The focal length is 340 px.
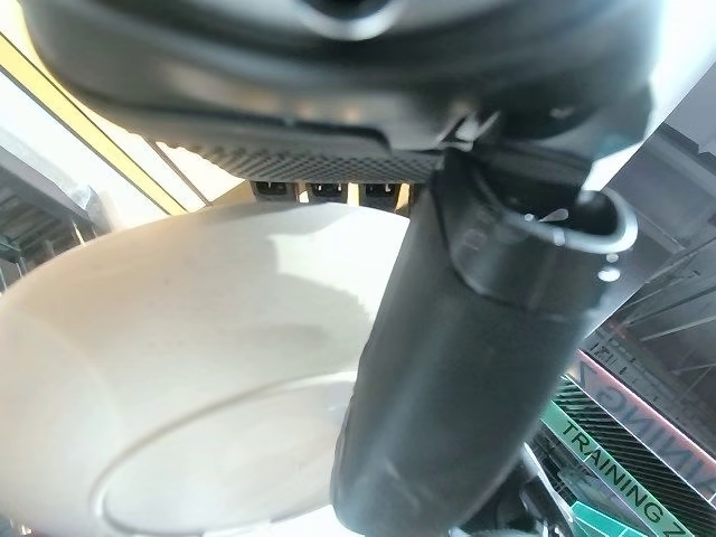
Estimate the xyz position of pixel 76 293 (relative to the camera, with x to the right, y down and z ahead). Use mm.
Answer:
(-87, 3, 100)

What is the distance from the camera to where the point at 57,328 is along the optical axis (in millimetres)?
101

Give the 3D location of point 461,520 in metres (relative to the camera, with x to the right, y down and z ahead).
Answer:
(0.022, 0.060, 0.087)

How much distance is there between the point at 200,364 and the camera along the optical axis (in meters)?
0.11

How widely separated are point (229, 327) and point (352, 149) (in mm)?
73

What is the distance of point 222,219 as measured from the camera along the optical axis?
0.10 m

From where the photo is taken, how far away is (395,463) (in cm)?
7.4

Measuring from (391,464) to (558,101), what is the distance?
75mm

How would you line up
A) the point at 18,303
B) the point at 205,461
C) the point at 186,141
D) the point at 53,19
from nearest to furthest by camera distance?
the point at 53,19 < the point at 186,141 < the point at 18,303 < the point at 205,461

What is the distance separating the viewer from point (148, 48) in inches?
1.83

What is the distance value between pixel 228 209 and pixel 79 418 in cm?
8.8

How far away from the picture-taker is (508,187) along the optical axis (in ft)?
0.18

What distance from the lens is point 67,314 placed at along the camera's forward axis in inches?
3.96

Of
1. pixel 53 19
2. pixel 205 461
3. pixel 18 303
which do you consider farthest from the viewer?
pixel 205 461

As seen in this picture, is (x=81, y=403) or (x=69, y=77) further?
(x=81, y=403)

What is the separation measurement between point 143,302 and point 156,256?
1.5 cm

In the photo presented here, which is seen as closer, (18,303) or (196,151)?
(196,151)

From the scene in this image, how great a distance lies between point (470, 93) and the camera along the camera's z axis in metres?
0.05

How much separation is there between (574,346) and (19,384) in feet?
0.50

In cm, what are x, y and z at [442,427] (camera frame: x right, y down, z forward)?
(1.4, 2.9, 6.9)

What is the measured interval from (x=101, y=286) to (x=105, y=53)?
0.246ft

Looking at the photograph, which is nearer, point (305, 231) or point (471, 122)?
point (471, 122)

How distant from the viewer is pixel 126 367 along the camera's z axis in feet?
0.36
